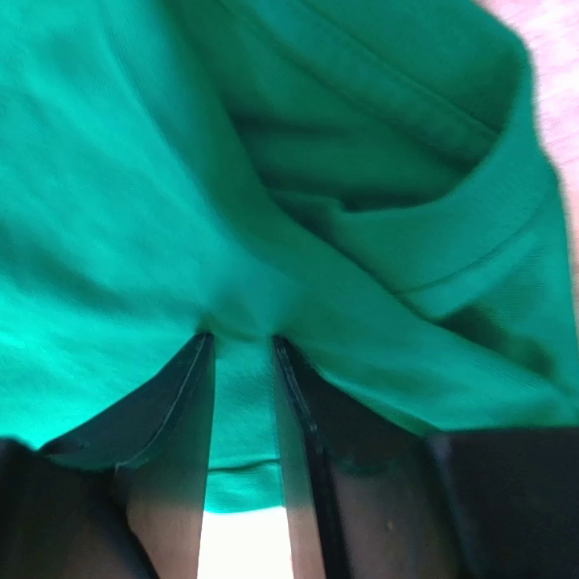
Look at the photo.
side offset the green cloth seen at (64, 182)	0.045 meters to the left.
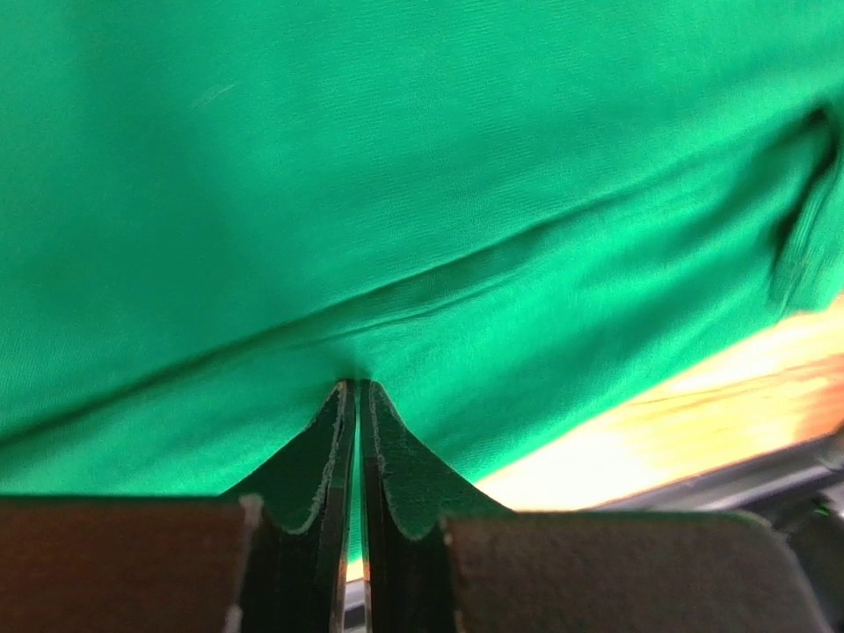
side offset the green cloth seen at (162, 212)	0.040 meters to the left.
